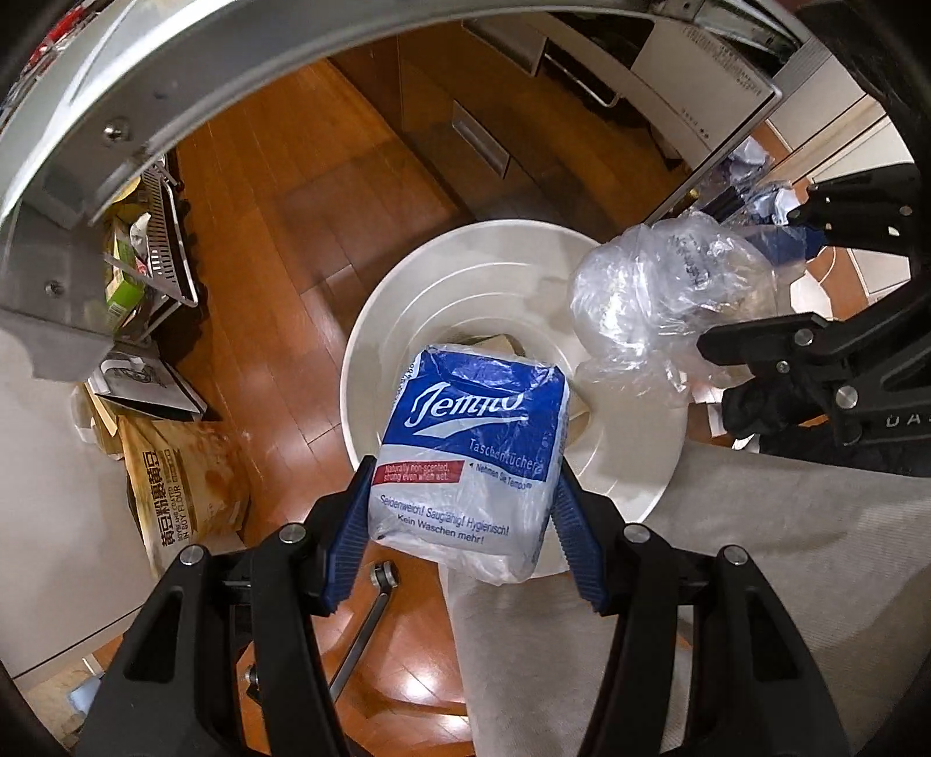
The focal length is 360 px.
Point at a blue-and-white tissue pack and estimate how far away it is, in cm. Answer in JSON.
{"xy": [470, 456], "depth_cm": 9.9}
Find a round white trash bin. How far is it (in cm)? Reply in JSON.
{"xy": [489, 277], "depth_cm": 32.8}
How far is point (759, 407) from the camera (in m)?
0.577
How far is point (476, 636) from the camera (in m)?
0.197
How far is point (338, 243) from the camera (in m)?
0.765
